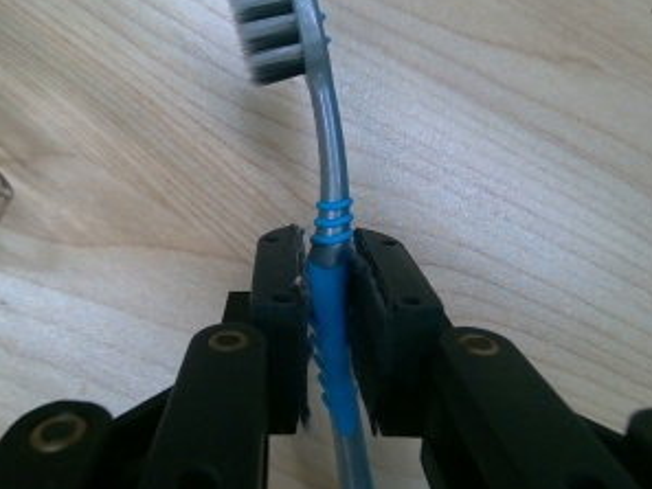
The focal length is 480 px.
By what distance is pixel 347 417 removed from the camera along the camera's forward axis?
0.099 meters

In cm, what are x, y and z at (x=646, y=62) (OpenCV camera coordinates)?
(8.8, -5.0, 13.9)

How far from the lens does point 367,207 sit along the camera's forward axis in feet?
0.425

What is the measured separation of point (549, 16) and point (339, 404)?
4.70 inches

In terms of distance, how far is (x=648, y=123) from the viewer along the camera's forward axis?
139 mm

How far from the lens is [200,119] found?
4.99 inches

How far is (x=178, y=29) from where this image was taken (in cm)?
12.7

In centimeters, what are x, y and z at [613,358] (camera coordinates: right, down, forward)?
(7.7, 3.1, 13.4)

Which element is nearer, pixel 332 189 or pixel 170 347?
pixel 332 189

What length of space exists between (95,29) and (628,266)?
0.159 meters

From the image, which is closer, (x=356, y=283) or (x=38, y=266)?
(x=356, y=283)

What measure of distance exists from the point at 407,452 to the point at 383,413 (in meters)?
0.048

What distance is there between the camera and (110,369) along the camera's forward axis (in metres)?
0.121

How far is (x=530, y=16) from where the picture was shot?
13.7 centimetres

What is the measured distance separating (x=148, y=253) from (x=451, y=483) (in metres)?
0.091

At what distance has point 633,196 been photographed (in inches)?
5.39

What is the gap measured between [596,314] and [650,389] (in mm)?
25

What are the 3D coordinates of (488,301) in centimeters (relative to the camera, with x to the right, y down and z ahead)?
(4.3, 1.5, 13.1)

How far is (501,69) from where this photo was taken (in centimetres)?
13.5

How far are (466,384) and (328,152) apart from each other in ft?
0.158
